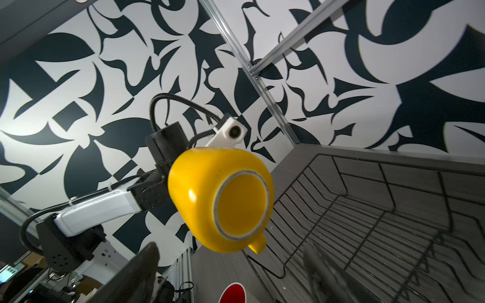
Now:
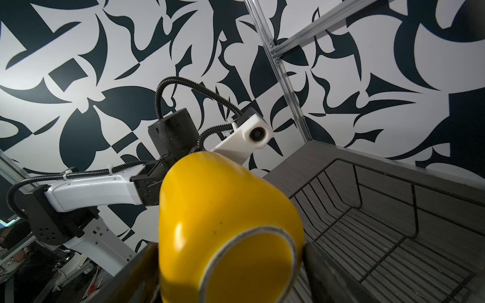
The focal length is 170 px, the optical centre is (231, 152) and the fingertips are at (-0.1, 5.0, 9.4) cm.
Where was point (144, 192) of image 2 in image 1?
[141, 198]
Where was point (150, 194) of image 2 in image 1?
[146, 197]
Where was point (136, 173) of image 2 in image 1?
[132, 183]
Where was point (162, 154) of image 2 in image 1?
[157, 160]
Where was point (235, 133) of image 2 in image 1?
[217, 134]
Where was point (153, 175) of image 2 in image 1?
[147, 180]
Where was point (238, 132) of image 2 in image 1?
[220, 133]
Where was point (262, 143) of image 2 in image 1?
[239, 138]
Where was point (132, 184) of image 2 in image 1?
[130, 193]
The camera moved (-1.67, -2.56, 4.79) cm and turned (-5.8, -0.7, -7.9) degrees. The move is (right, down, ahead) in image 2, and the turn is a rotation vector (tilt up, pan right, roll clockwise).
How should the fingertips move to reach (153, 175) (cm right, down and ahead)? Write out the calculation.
Match in image 1: (147, 180)
Lens distortion: small, but non-square pixels can throw off triangulation
Depth: about 26.5 cm
Right of the camera: about -12.2 cm
Down from the camera: about 3.3 cm
From the fingertips = (right, down, depth) - fingertips = (-12.2, 3.3, 26.5) - (-0.1, 5.0, 9.4) = (-12.1, -1.7, 17.1) cm
Would the fingertips close on that exact spot? no
